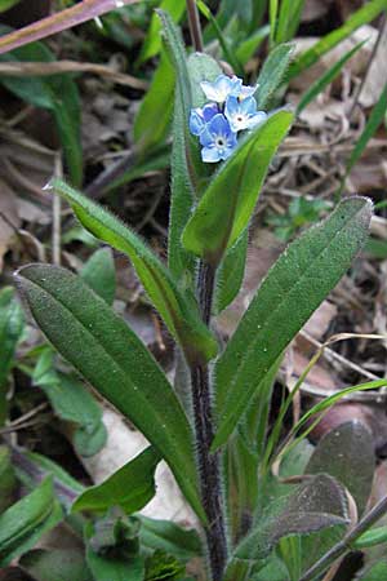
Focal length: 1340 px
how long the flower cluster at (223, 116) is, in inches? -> 0.6 in
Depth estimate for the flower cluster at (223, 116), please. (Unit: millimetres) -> 243 mm
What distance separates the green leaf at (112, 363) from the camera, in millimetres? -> 261 mm
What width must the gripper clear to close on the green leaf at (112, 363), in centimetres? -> 1.3 cm
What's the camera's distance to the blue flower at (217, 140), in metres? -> 0.243 m
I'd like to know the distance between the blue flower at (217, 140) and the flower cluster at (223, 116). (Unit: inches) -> 0.2 in
